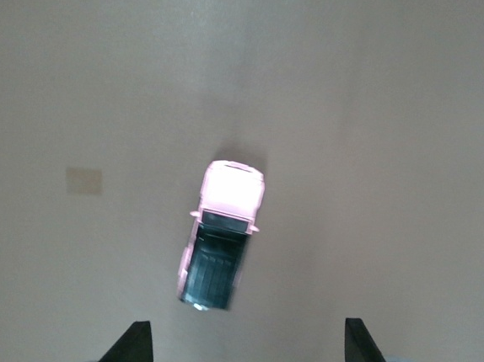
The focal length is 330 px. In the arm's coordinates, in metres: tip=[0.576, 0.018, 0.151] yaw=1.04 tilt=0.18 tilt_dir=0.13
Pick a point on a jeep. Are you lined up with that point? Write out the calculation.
Jeep: pixel (220, 238)
Spot straight below the gripper: (242, 247)
Error right in the picture: about -0.018 m
Error up in the picture: about 0.009 m
Picture right, in the arm's axes = (cos(yaw), sin(yaw)) = (cos(1.04), sin(1.04)) = (0.506, 0.862)
Picture up, in the arm's axes = (-sin(yaw), cos(yaw)) = (-0.862, 0.506)
Move = error right * picture right + error up * picture up = -0.018 * (0.506, 0.862) + 0.009 * (-0.862, 0.506) = (-0.017, -0.011) m
Goal = tip + move = (0.576, 0.018) + (-0.017, -0.011) = (0.559, 0.007) m
Length of the move = sqrt((-0.017)^2 + (-0.011)^2) = 0.02025 m
Lined up (within 0.02 m)? 0.02025 >= 0.02, so no
